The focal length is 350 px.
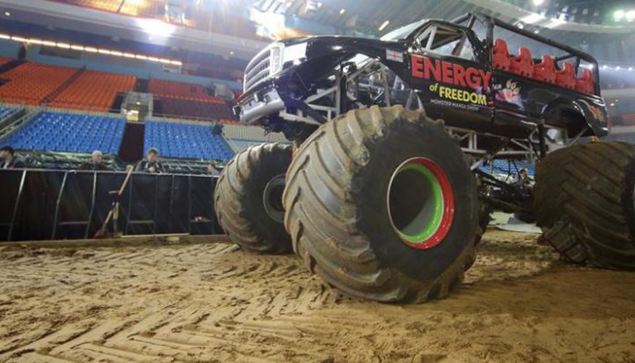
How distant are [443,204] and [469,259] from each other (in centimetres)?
42

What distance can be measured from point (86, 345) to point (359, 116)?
197cm

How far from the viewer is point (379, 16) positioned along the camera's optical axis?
2622cm

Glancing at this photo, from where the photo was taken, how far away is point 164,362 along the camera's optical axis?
1.55 m

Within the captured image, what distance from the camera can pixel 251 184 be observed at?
4073mm

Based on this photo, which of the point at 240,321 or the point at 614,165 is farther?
the point at 614,165

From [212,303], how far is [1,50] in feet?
101

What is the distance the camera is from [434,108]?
3.30m

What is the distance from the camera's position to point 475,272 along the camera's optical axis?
3.58 metres

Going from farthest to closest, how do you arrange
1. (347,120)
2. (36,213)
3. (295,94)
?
1. (36,213)
2. (295,94)
3. (347,120)

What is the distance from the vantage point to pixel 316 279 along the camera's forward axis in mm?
3095

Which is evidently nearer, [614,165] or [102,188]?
[614,165]

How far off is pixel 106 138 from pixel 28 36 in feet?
55.1

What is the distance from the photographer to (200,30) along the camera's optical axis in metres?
22.4

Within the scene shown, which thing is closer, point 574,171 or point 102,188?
point 574,171

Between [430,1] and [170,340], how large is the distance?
27007mm

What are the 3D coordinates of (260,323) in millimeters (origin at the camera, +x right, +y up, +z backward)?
(-324, -782, -2030)

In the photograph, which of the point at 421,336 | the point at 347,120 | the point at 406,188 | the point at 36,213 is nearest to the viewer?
the point at 421,336

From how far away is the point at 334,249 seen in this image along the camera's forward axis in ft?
7.07

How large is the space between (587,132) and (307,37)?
428 cm

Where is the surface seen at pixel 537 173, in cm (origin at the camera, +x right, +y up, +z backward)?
(232, 10, -376)

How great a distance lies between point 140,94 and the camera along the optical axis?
21.8 m

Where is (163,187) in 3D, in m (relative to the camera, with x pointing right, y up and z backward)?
(-2.92, -0.08, -6.58)
